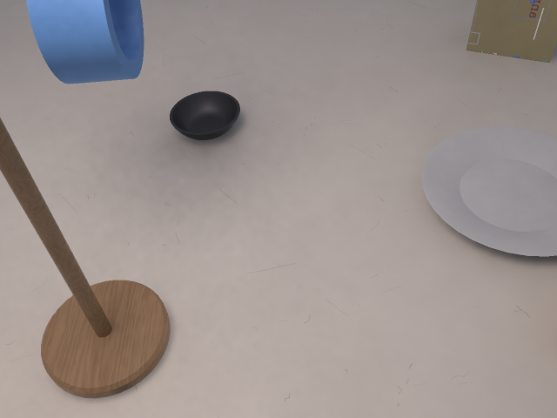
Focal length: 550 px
Say the depth of the plate at column 520, row 191.
a. 140 centimeters
b. 228 centimeters
c. 53 centimeters
d. 86 centimeters
Answer: c. 53 centimeters
Say which is nearer to the lens: the point at column 81, row 304 or the point at column 517, row 139.
a. the point at column 517, row 139
b. the point at column 81, row 304
Answer: b. the point at column 81, row 304
For this image, determine the depth of the bowl at column 204, row 114.
a. 102 centimeters
b. 63 centimeters
Answer: b. 63 centimeters
how far between the plate at column 520, row 191 and the bowl at column 204, row 114
a. 133 centimeters
b. 34 centimeters
c. 85 centimeters
d. 54 centimeters
Answer: b. 34 centimeters
Does the point at column 109, row 217 lie farther from the camera than the point at column 276, row 303?
a. No
b. Yes
Answer: b. Yes
How far does the camera sit from the point at column 121, row 246?
a. 51 centimeters
b. 31 centimeters
Answer: a. 51 centimeters
